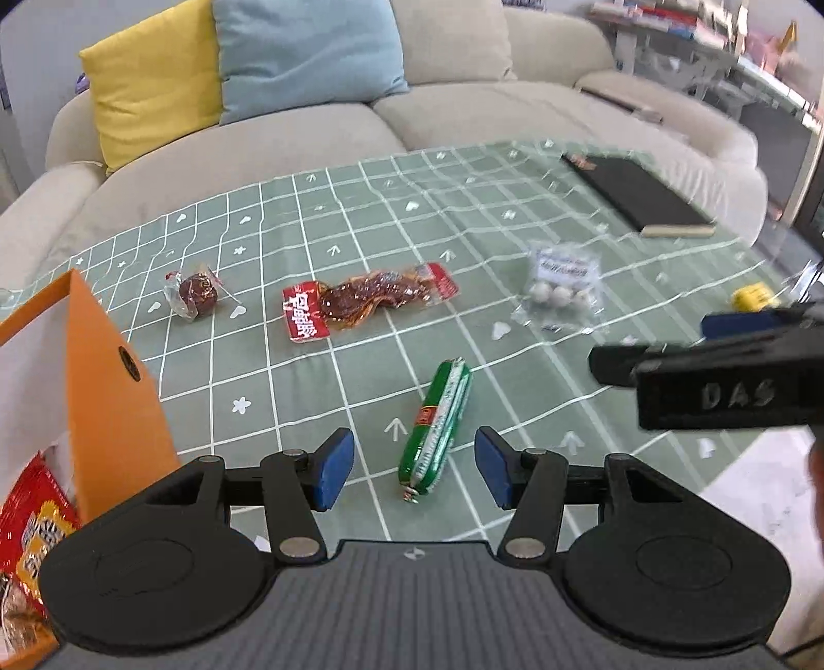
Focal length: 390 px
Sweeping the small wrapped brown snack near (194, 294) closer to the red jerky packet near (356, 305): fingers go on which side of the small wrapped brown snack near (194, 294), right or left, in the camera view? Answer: left
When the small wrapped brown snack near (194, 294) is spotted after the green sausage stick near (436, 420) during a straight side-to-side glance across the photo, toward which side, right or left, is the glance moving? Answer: left
